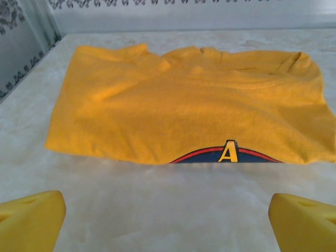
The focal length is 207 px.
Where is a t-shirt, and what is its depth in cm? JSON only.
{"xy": [194, 100], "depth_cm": 19.3}
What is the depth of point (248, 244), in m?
0.149
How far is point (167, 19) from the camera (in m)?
0.427
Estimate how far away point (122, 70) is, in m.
0.227
